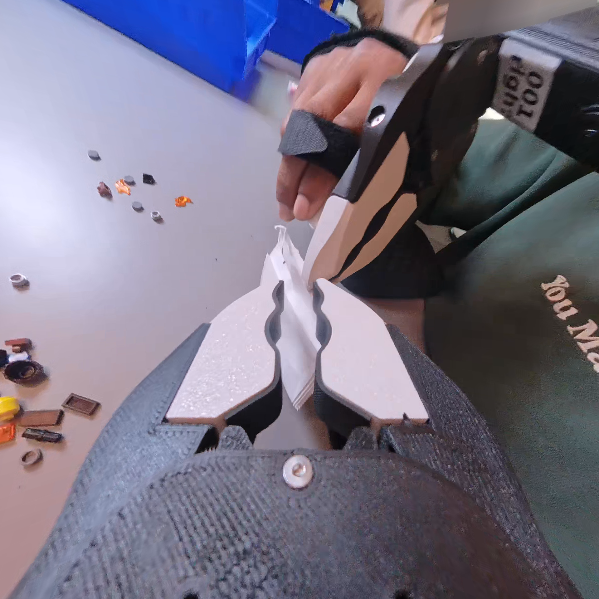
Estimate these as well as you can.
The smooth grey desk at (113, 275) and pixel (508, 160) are 17 inches apart.
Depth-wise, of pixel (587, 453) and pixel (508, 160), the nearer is pixel (587, 453).
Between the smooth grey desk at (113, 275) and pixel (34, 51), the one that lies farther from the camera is pixel (34, 51).
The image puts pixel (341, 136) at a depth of 5 inches.
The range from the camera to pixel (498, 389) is 9 inches.
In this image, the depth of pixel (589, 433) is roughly 7 inches.
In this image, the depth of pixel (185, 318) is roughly 8 inches.
